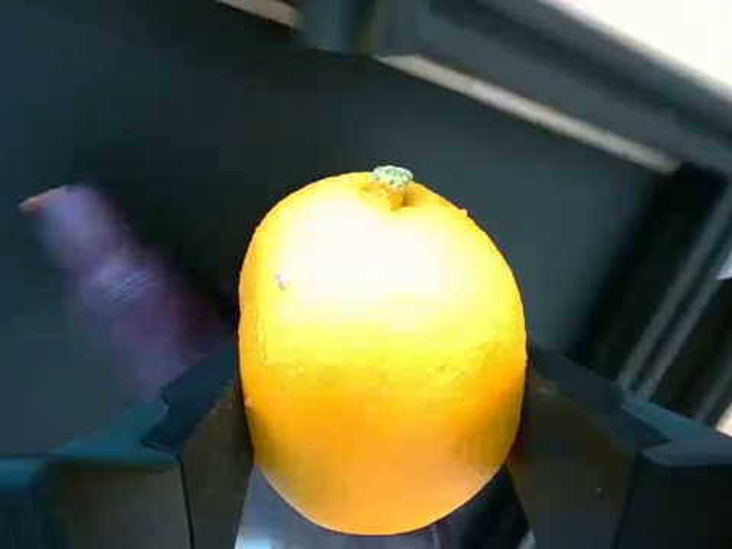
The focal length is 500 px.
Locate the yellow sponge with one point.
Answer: I can't answer that: there isn't a yellow sponge in the photo.
